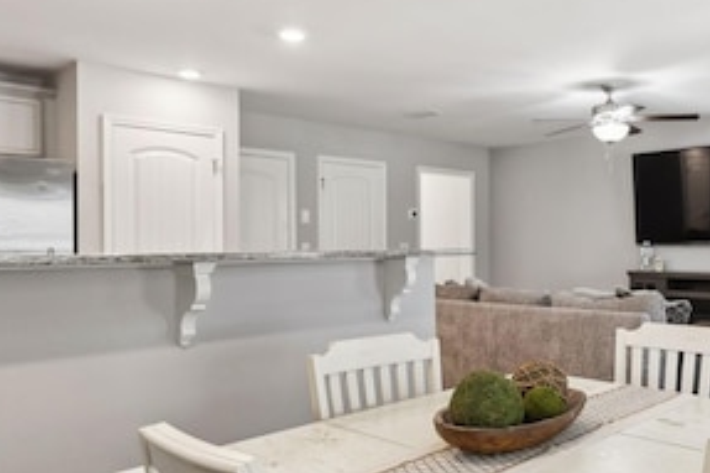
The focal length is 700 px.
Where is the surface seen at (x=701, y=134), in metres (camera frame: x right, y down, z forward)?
(3.41, -1.00, 6.42)

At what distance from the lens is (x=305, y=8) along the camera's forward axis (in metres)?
3.64

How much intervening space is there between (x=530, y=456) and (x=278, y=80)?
4126 millimetres

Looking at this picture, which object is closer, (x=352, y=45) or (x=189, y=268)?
(x=189, y=268)

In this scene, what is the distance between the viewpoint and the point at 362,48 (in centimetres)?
433

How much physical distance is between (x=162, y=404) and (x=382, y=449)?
1137 mm

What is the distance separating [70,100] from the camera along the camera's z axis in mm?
4928

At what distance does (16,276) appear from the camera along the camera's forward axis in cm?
235

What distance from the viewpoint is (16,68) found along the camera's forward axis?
5038 mm

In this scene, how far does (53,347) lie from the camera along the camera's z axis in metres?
2.39

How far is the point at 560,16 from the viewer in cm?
354

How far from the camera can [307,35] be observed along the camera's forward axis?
4.11 m

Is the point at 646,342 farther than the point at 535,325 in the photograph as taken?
No

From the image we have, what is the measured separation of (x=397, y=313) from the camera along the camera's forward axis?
10.3 ft

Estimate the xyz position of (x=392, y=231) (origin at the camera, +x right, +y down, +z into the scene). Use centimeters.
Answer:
(44, -5, 744)

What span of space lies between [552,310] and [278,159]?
3.20m

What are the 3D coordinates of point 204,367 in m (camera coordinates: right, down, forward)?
(-0.52, 0.48, 2.67)

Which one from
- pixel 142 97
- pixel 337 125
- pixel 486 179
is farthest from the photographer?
pixel 486 179

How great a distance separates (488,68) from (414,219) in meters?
3.16

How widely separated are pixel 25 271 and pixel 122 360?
1.35ft

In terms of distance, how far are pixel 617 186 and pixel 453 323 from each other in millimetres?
3246

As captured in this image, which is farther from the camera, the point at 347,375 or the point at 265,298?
the point at 265,298

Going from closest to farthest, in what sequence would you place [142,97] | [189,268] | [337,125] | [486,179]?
1. [189,268]
2. [142,97]
3. [337,125]
4. [486,179]
